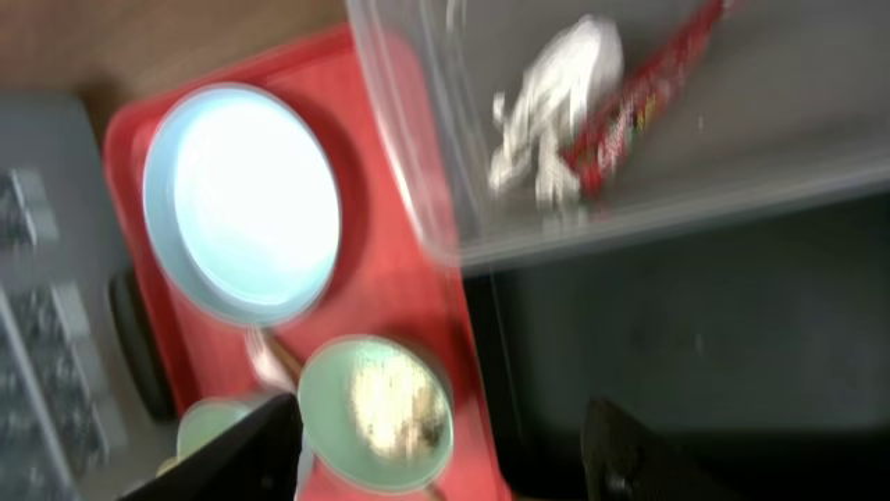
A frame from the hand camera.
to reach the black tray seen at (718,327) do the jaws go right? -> Yes
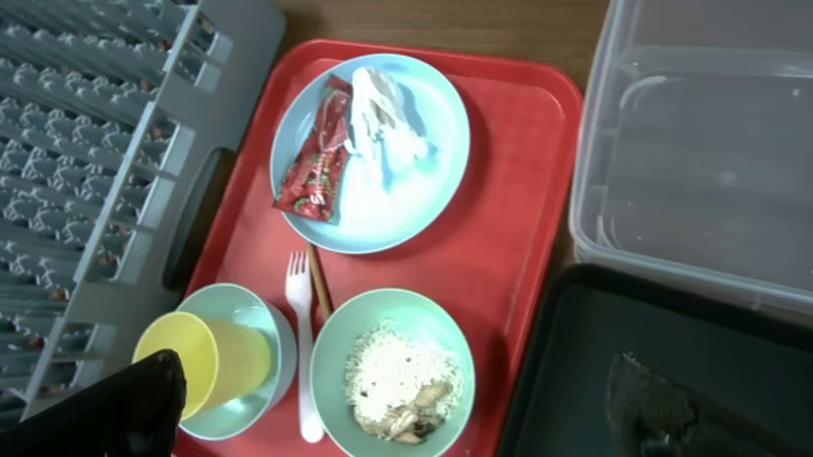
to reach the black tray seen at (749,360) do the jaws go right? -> Yes
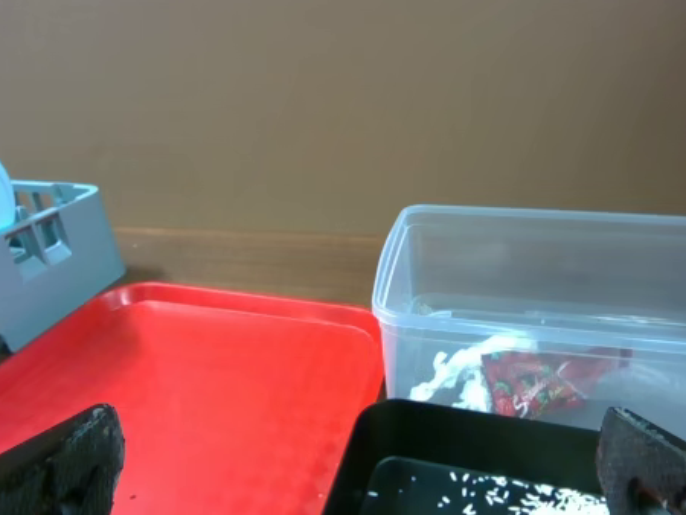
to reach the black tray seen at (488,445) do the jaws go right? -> Yes
